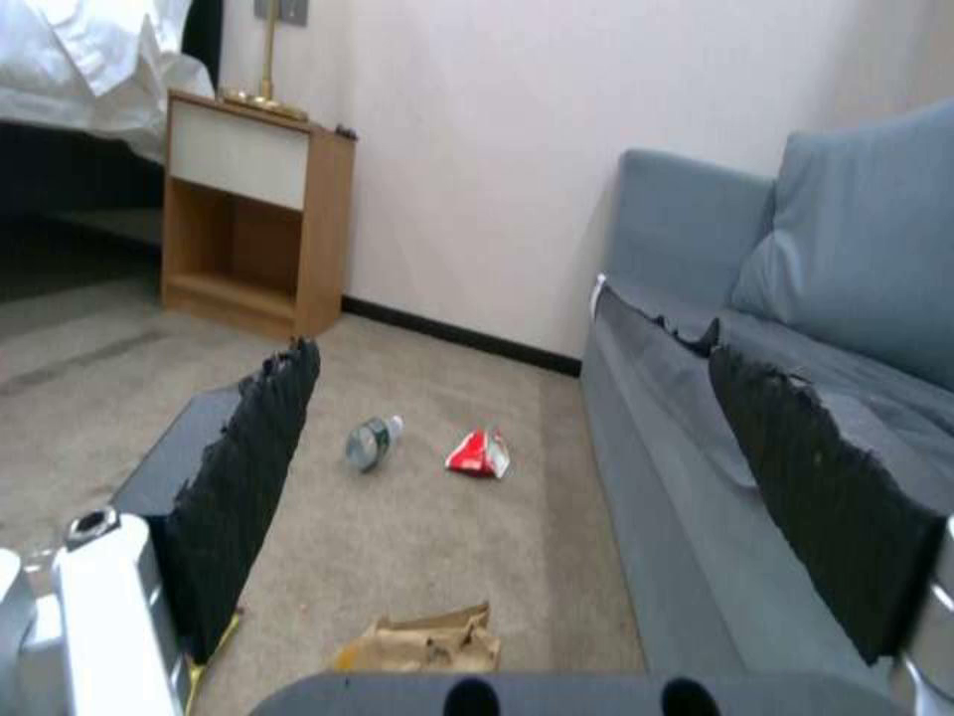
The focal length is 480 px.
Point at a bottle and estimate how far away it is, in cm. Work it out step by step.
Position in the image: (369, 442)
Endpoints: (359, 425), (387, 453)
Apparent span = sqrt((387 - 359)^2 + (453 - 425)^2) = 40 px
Physical span ≈ 6.7 cm
Distance = focal length * physical span / apparent span = 480 * 6.7 / 40 = 80.4 cm
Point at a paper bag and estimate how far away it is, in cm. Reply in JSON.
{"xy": [421, 643], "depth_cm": 51.0}
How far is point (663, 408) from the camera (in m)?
0.64
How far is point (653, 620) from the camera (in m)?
0.60
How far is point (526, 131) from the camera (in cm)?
155.1
